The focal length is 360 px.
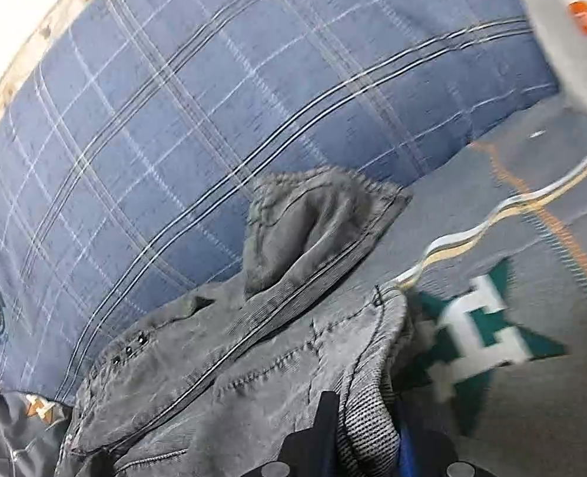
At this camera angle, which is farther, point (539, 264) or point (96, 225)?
point (96, 225)

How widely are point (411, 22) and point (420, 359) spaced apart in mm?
372

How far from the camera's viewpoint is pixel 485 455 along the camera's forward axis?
0.130 metres

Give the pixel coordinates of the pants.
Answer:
[262,393]

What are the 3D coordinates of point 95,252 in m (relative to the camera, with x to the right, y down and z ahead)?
(-0.284, 0.007, 0.469)

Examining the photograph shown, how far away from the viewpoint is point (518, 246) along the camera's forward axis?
0.202 m

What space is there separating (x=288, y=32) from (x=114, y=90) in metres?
0.226

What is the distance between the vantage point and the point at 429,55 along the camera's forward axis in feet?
1.175

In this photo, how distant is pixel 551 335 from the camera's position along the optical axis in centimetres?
14.9

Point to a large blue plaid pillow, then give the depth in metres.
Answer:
(239, 69), 0.394 metres

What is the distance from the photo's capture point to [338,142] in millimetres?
394

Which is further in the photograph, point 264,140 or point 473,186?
point 264,140

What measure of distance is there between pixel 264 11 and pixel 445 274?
0.367 metres

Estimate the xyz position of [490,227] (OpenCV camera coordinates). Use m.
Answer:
(0.135, -0.012, 0.229)

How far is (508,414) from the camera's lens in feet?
0.447

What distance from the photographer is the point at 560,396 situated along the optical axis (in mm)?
125

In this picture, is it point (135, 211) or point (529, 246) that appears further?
point (135, 211)

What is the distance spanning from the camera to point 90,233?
462mm

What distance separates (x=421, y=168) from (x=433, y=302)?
22.2cm
